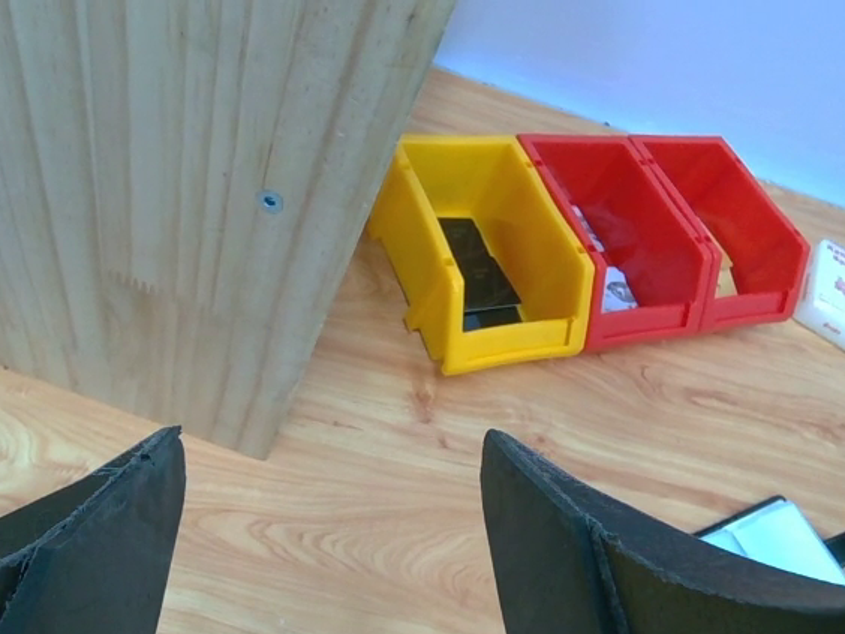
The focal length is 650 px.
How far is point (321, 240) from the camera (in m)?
0.244
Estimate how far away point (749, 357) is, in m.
0.575
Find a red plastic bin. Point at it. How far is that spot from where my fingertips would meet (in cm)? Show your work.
Where the fingertips would meet: at (332, 442), depth ≈ 14.9 cm
Red plastic bin: at (598, 176), depth ≈ 58.6 cm
Forward = object depth - fingertip depth = 58.6 - 14.9 = 43.7 cm
Right of the fingertips ≈ 23.8 cm
Down from the fingertips ≈ -19.0 cm
Distance = √(forward² + right² + down²) = √(43.7² + 23.8² + (-19.0)²) = 53.3 cm
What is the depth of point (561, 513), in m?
0.097
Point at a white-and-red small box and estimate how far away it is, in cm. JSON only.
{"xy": [841, 300], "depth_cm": 60.9}
